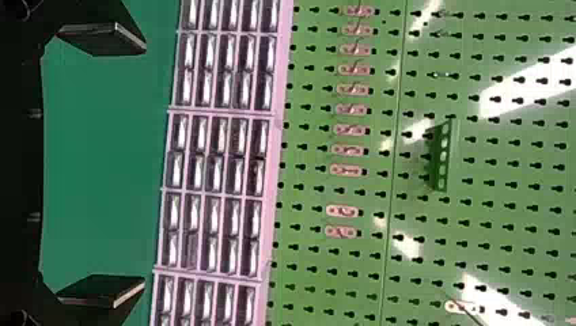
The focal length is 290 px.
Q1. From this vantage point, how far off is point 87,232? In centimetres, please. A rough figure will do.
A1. approximately 42 cm

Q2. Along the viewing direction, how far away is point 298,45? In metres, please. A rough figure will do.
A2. approximately 0.74 m

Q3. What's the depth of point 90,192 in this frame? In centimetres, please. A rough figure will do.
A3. approximately 42 cm

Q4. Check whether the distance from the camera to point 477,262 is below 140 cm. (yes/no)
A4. yes

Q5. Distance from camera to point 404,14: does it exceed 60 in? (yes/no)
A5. no

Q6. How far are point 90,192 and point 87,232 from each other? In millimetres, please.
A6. approximately 59 mm

